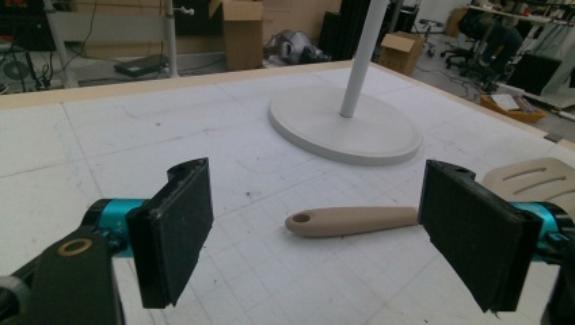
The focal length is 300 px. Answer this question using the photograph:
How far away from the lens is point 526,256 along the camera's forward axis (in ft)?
0.209

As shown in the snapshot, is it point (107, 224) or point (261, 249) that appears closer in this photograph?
point (107, 224)

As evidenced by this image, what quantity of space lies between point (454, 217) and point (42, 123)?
0.385 metres

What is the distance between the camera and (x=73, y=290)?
1.93 inches

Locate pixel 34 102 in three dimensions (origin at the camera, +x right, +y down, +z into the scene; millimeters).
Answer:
(-297, -71, 343)

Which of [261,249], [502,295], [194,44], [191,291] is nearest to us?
[502,295]

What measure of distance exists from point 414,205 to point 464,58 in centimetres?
416.8

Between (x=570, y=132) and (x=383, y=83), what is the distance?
108.18 inches

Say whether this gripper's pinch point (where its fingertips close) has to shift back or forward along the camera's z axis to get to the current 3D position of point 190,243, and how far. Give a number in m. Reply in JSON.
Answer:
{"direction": "back", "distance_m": 0.033}

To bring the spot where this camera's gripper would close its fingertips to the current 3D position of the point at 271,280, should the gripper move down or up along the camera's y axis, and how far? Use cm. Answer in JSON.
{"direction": "down", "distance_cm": 7.2}

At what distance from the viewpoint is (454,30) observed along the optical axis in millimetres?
3798

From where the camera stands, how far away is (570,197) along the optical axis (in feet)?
0.931

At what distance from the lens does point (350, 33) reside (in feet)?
4.527

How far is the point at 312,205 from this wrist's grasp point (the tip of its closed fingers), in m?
0.155

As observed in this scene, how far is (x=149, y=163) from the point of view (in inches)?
11.06

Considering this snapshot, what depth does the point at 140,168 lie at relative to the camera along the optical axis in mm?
272

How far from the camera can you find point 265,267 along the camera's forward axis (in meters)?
0.205

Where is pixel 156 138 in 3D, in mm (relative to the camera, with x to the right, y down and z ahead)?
(-141, -25, 315)

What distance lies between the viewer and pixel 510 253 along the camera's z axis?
0.211ft

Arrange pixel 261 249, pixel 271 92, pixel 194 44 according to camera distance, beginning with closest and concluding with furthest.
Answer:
pixel 261 249 → pixel 271 92 → pixel 194 44

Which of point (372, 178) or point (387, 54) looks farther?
point (387, 54)

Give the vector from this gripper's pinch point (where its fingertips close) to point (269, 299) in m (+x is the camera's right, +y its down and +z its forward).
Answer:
(-0.021, 0.080, 0.072)

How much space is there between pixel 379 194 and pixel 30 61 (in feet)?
5.588

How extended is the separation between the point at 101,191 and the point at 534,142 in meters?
0.583

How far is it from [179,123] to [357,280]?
0.261m

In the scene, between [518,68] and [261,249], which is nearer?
[261,249]

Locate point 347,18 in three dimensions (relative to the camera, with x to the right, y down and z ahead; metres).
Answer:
(0.280, -0.673, 1.367)
